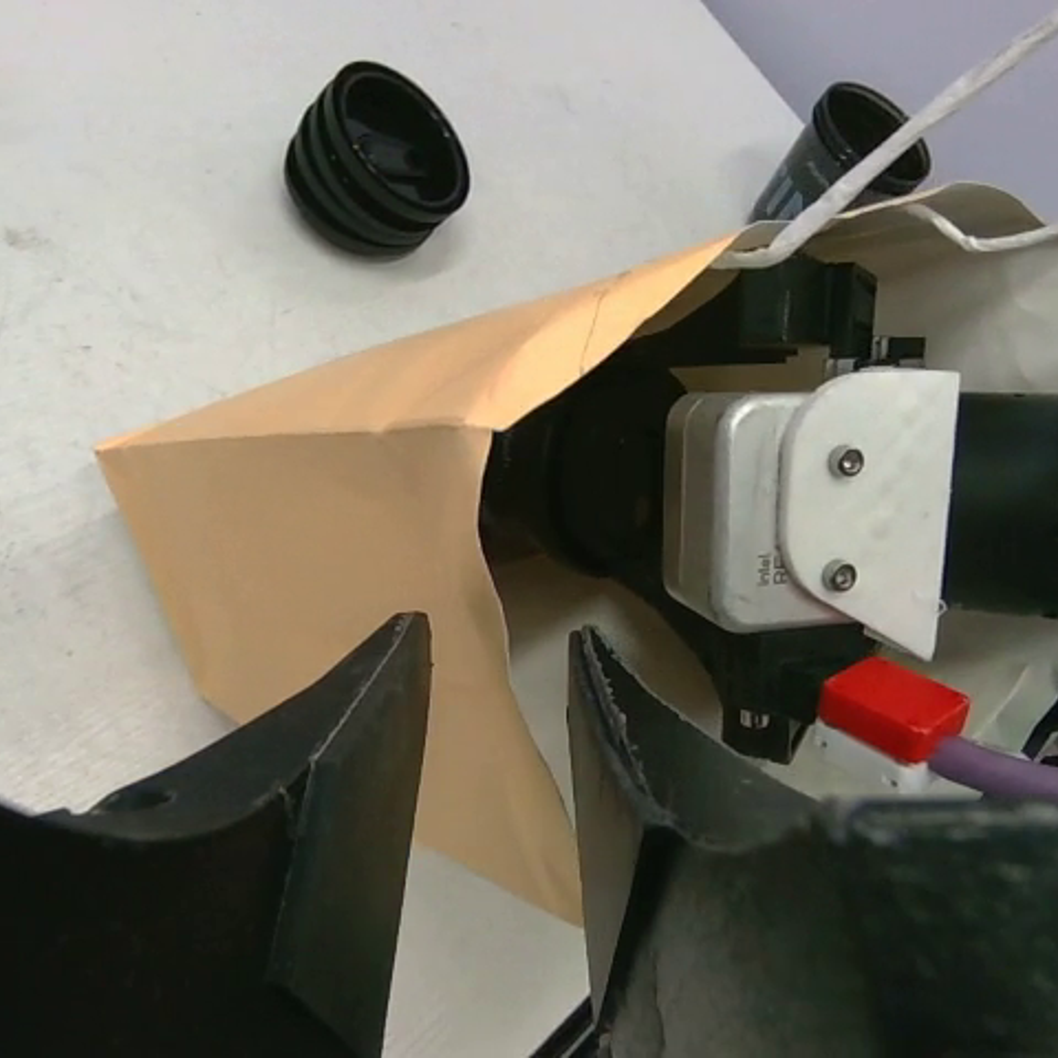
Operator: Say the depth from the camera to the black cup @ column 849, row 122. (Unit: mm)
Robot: Around 595 mm.
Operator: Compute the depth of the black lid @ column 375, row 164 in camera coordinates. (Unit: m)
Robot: Around 0.457 m.
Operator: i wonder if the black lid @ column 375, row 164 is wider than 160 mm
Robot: Nope.
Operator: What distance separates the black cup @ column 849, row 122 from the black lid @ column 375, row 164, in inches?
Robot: Around 13.6 in.
